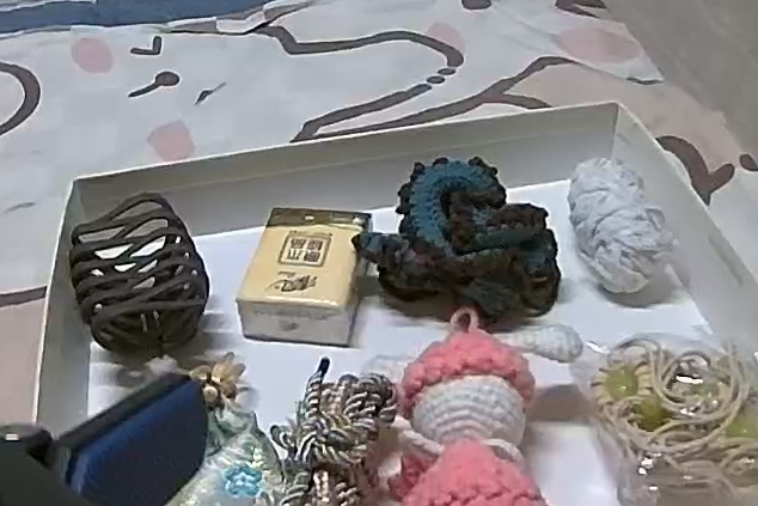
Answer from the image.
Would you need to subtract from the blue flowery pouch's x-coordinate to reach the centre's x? no
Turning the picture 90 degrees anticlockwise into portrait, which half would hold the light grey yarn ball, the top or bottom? top
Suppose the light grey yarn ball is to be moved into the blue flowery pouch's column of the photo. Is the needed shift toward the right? no
